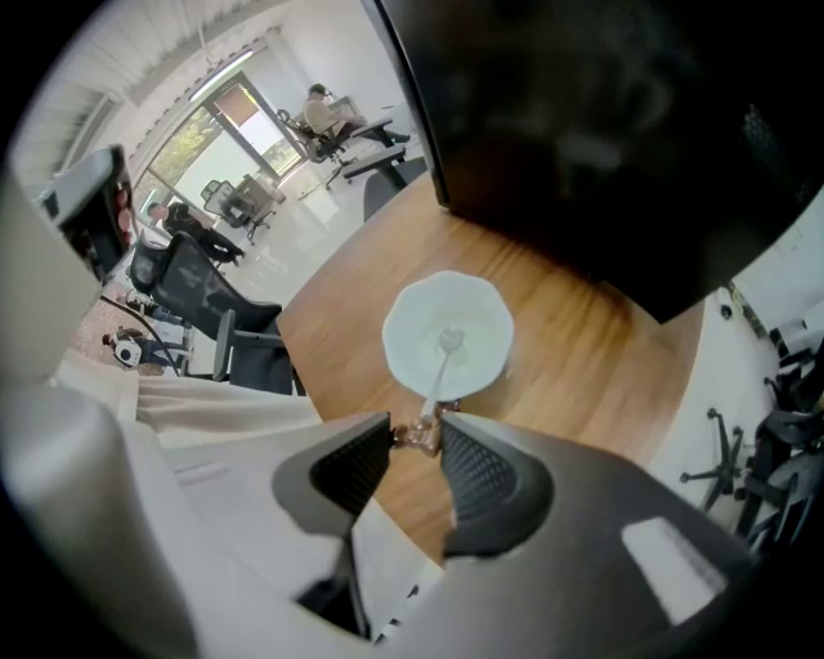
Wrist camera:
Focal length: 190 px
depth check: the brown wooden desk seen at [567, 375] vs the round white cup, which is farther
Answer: Seen from the camera, of the brown wooden desk and the round white cup the further one is the brown wooden desk.
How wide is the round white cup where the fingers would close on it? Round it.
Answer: The breadth of the round white cup is about 10 cm.
